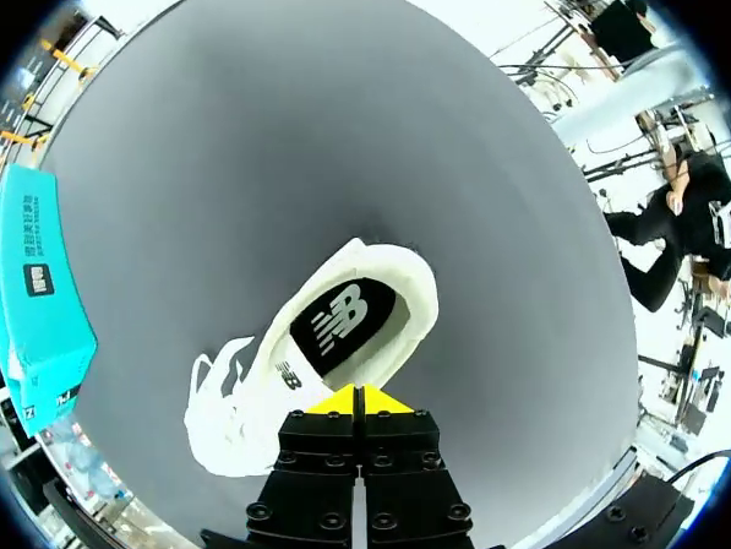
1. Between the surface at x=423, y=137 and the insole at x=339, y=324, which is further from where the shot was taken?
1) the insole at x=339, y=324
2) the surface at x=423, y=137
2
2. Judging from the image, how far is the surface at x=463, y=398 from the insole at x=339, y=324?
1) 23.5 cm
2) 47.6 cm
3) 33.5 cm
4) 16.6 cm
4
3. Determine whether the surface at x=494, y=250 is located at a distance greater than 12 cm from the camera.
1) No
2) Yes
2
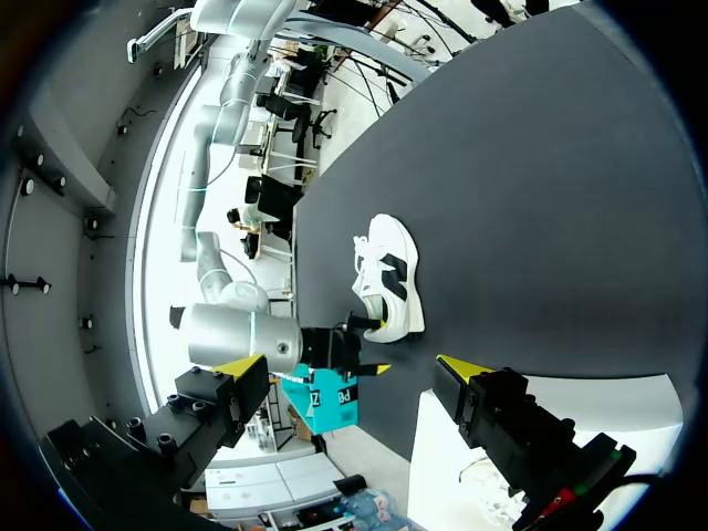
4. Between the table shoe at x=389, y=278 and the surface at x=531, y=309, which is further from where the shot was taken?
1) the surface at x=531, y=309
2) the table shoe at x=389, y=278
2
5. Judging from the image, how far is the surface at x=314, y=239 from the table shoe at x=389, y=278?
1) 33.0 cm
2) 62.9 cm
2
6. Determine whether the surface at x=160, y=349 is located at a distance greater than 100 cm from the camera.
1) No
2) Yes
2
